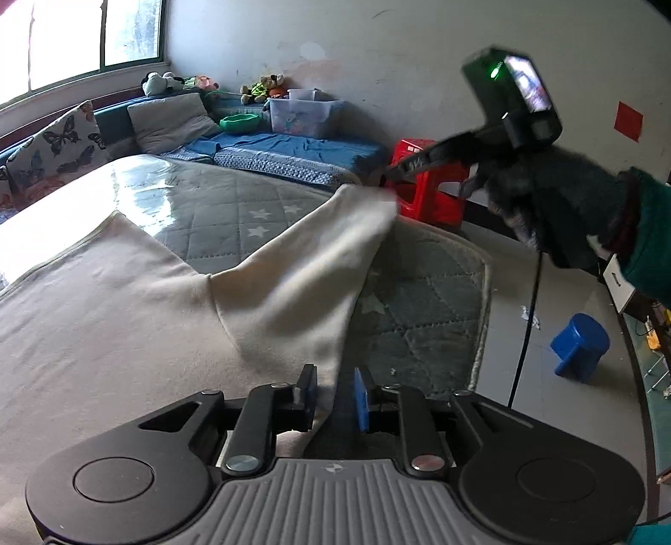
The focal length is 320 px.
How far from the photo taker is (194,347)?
17.5 cm

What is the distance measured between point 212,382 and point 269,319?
56 mm

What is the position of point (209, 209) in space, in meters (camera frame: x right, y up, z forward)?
(-0.142, 0.073, 0.335)

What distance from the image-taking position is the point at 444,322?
22.5cm

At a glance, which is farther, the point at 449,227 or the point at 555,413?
the point at 449,227

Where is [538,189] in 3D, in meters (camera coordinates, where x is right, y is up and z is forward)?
(0.154, 0.066, 0.199)

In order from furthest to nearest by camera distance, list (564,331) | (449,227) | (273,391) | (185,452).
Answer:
(449,227)
(564,331)
(273,391)
(185,452)

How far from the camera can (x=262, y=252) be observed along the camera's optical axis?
240mm

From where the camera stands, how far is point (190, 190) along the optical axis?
1.247 ft

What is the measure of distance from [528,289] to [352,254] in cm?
154.7

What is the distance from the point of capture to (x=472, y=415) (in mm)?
79

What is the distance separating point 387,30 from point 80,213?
197.2cm

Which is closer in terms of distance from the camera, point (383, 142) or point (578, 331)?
point (578, 331)

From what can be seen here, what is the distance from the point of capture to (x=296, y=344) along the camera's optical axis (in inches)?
7.31

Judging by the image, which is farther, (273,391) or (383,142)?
(383,142)

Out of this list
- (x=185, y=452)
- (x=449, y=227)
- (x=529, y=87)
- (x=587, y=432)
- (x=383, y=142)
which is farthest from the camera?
(x=383, y=142)

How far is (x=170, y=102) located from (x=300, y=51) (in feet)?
3.123

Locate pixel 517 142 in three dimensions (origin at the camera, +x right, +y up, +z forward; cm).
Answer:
(12.3, 9.1, 17.6)

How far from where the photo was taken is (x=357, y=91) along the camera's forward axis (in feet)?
5.974

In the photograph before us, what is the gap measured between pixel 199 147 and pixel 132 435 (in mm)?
1946

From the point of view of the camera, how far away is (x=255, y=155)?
152.0cm

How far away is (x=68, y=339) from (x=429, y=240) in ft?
1.117

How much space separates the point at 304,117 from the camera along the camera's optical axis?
5.853 ft
